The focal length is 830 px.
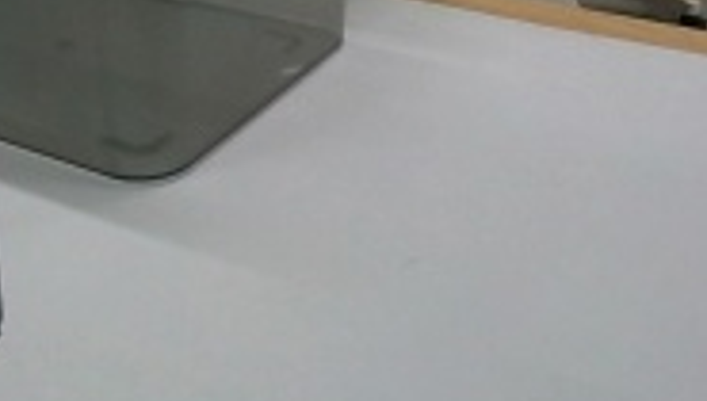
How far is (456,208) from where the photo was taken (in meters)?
0.288

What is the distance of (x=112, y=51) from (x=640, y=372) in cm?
18.1

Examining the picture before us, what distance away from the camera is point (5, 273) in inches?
9.66

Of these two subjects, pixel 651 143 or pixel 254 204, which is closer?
pixel 254 204

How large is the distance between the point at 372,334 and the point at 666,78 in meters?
0.225

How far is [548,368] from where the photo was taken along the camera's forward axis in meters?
0.226

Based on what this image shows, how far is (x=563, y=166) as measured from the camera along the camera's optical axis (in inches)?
12.39

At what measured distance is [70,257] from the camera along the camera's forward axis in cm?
25.2

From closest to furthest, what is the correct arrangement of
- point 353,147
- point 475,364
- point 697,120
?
point 475,364 → point 353,147 → point 697,120

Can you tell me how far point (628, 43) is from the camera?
1.365 ft

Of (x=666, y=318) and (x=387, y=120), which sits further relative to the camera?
(x=387, y=120)

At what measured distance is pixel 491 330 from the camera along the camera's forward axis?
0.777 feet

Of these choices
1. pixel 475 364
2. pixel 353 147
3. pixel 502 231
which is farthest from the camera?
pixel 353 147

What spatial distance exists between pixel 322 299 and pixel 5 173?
129 mm

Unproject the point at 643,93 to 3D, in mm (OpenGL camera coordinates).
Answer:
(127, 48, -371)

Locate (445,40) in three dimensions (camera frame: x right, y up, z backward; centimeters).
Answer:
(4.5, 8.0, -41.0)

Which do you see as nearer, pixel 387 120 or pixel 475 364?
pixel 475 364

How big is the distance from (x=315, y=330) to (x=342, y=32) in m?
0.196

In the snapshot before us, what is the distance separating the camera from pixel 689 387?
0.731ft

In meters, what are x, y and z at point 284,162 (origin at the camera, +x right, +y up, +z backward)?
(-0.026, 0.014, -0.306)

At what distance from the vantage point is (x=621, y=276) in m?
0.261

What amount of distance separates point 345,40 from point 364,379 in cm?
22.4

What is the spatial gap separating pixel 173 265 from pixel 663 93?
235 mm
